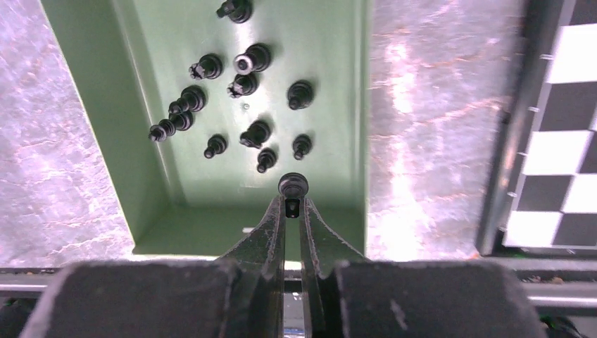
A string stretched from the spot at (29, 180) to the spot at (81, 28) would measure 21 cm.
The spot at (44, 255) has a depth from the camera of 36 cm.
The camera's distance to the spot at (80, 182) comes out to 30 cm.
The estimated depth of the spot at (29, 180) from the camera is 31 cm.
